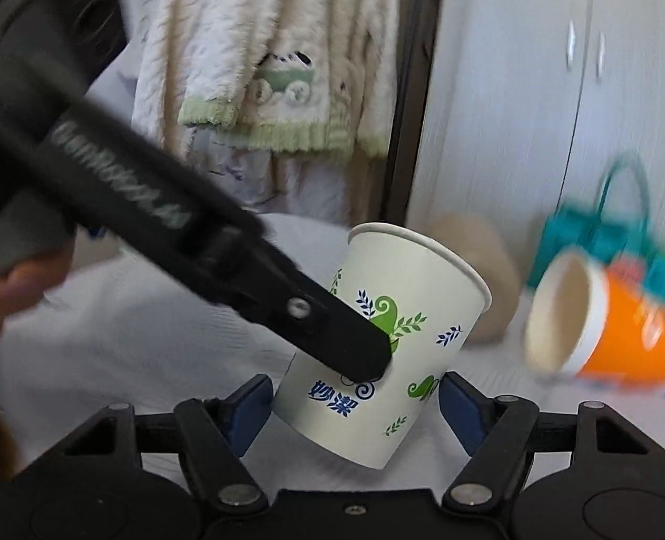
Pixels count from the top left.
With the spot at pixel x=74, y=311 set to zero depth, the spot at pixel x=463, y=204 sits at 657 mm.
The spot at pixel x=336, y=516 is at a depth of 51 mm.
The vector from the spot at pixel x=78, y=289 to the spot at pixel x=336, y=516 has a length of 298 mm.
